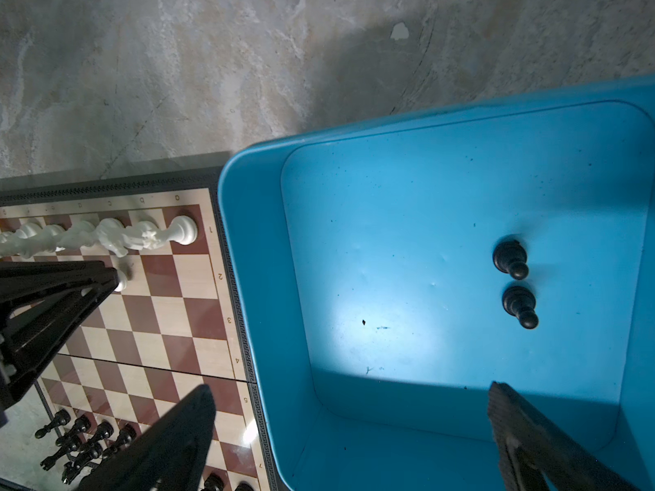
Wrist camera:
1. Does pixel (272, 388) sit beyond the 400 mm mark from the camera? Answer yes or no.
no
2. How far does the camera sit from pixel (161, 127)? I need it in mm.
197
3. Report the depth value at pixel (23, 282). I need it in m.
0.166
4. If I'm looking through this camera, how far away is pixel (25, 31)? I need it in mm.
215
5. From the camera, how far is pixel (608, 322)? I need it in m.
0.131
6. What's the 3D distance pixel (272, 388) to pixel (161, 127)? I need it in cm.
17.5
